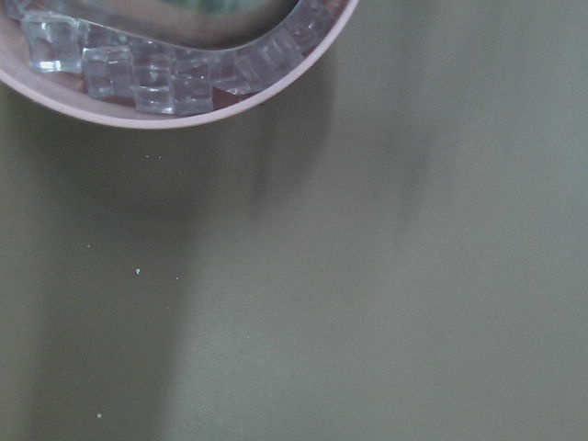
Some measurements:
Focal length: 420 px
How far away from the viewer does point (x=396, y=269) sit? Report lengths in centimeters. 28.9
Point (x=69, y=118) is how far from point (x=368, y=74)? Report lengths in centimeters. 19.6
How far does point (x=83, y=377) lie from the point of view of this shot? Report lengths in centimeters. 28.0
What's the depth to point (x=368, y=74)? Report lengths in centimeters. 28.1
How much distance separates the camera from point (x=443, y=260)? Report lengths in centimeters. 29.1
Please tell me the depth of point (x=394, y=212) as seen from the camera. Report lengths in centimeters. 28.7
